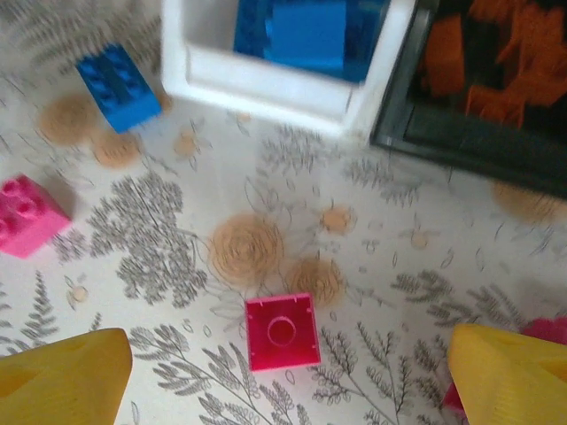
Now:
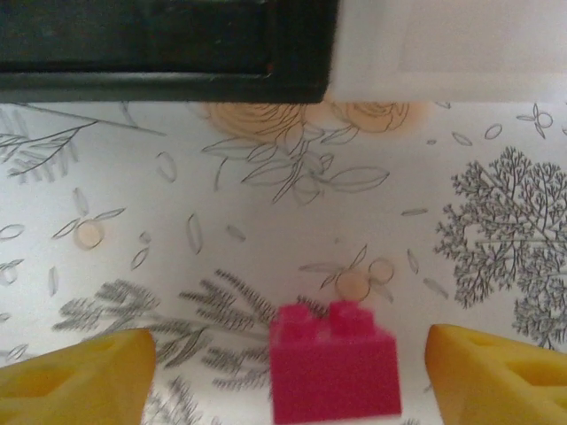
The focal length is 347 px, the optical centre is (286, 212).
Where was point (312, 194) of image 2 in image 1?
[552, 259]
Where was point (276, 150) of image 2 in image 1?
[533, 228]
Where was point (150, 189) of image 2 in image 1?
[457, 227]
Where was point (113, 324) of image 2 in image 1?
[425, 295]
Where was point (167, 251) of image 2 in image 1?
[463, 264]
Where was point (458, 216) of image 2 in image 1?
out of view
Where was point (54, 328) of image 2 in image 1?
[391, 286]
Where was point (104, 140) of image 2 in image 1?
[435, 194]
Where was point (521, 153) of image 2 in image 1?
out of view
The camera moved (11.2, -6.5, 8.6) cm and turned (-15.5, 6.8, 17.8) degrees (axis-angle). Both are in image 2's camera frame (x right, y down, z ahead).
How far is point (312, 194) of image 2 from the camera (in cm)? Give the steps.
Match in image 1: (552, 259)
Lens distortion: small
Without the rotation = (552, 259) rotated by (15.5, -6.8, -17.8) degrees = (486, 92)
Disparity in x = 486 - 312 = 174 px
Pixels from centre = 486 - 286 = 200 px
Depth = (focal length · move right - pixels from centre · move ahead) / disparity = (347 · 11.2 - 200 · 8.6) / 174 = (3886.4 - 1720) / 174 = 2166.4 / 174 = 12.5 cm
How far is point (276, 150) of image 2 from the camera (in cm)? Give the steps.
Match in image 1: (533, 228)
Lens distortion: small
Without the rotation = (533, 228) rotated by (15.5, -6.8, -17.8) degrees = (466, 67)
Disparity in x = 466 - 276 = 190 px
Pixels from centre = 466 - 286 = 180 px
Depth = (focal length · move right - pixels from centre · move ahead) / disparity = (347 · 11.2 - 180 · 8.6) / 190 = (3886.4 - 1548) / 190 = 2338.4 / 190 = 12.3 cm
